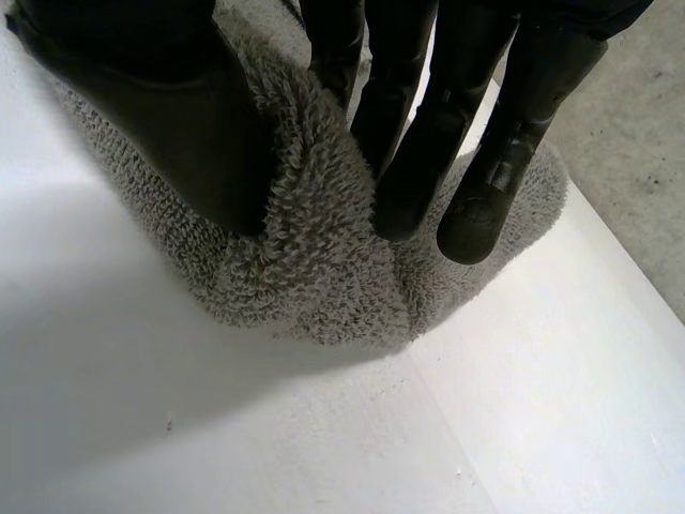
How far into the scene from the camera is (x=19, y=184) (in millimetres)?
114

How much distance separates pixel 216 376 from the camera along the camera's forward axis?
119 millimetres

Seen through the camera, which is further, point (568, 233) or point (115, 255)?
point (568, 233)

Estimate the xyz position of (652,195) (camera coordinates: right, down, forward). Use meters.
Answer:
(0.415, -0.077, 0.553)

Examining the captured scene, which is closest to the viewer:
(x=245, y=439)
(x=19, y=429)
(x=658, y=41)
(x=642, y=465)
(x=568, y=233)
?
(x=19, y=429)

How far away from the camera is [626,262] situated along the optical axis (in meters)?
0.539

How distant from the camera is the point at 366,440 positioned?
0.139 meters

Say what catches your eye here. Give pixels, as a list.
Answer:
- towel (311, 225)

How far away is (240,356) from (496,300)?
17.5 centimetres

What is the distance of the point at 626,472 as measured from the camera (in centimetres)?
23.6

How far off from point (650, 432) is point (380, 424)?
251 mm

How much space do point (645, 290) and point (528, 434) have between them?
430mm

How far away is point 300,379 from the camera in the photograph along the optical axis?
13.6 cm

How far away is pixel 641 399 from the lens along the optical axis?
1.010ft

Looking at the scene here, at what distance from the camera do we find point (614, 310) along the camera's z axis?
0.391m

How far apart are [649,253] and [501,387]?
1.628 ft

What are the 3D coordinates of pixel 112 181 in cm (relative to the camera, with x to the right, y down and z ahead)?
(-7.0, -2.2, 12.9)

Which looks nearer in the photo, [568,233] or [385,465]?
[385,465]
